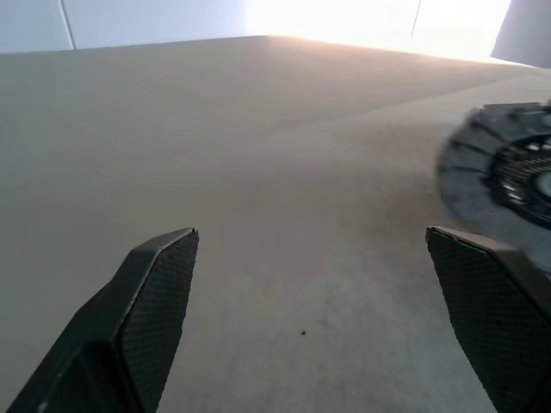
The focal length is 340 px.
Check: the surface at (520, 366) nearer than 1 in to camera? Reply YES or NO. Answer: NO
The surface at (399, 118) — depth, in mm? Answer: Around 342 mm.
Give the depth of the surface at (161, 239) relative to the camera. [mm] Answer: Approximately 86 mm.
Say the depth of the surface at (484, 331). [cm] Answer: Its depth is about 7.4 cm.
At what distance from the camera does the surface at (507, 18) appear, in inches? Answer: I'd say 37.0 in.
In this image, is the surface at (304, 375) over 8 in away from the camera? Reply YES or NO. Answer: NO
